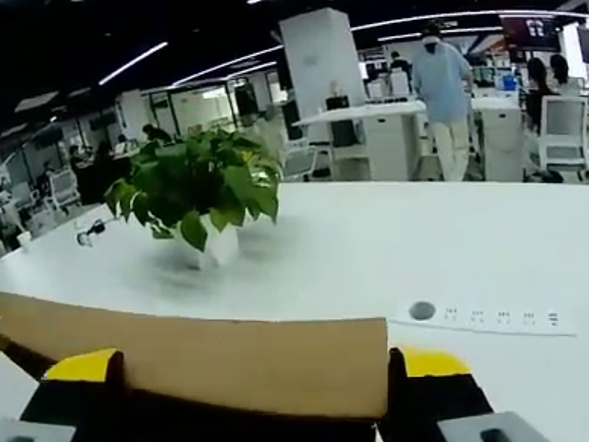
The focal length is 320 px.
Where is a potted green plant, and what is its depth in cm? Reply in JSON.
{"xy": [194, 188], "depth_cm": 58.2}
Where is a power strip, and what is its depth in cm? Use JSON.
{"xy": [503, 321], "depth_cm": 31.9}
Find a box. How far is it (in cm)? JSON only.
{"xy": [255, 412], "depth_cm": 8.6}
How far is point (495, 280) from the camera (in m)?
0.40
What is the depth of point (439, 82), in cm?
201.5
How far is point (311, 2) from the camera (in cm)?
441.3
